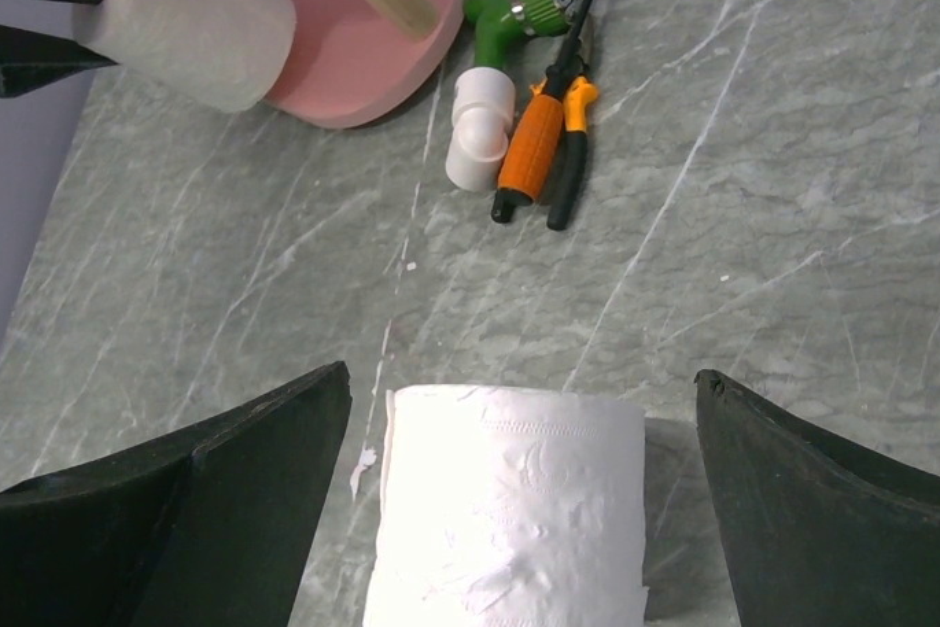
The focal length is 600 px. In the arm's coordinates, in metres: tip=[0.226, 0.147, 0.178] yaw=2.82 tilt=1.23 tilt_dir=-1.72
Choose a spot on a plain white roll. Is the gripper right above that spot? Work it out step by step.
Plain white roll: pixel (511, 538)
Spot straight below the gripper: (685, 439)
Error right in the image ≈ -0.038 m
Error up in the image ≈ -0.041 m
Image right, in the arm's axes = (cos(yaw), sin(yaw)) = (cos(2.82), sin(2.82)) = (-0.949, 0.316)
Image up, in the arm's axes = (-sin(yaw), cos(yaw)) = (-0.316, -0.949)
Move = error right × image right + error up × image up = -0.038 × (-0.949, 0.316) + (-0.041) × (-0.316, -0.949) = (0.049, 0.027) m
Target = tip + move = (0.226, 0.147) + (0.049, 0.027) = (0.275, 0.174) m
Length of the move = √(0.049² + 0.027²) = 0.056 m
Lined up (within 0.02 m)? 0.056 ≥ 0.02, so no
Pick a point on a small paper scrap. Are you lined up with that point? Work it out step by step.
Small paper scrap: pixel (365, 463)
Spot straight below the gripper: (685, 439)
Error right in the image ≈ -0.199 m
Error up in the image ≈ -0.006 m
Image right, in the arm's axes = (cos(yaw), sin(yaw)) = (cos(2.82), sin(2.82)) = (-0.949, 0.316)
Image up, in the arm's axes = (-sin(yaw), cos(yaw)) = (-0.316, -0.949)
Move = error right × image right + error up × image up = -0.199 × (-0.949, 0.316) + (-0.006) × (-0.316, -0.949) = (0.191, -0.057) m
Target = tip + move = (0.226, 0.147) + (0.191, -0.057) = (0.417, 0.090) m
Length of the move = √(0.191² + (-0.057)²) = 0.199 m
Lined up (within 0.02 m)? 0.199 ≥ 0.02, so no
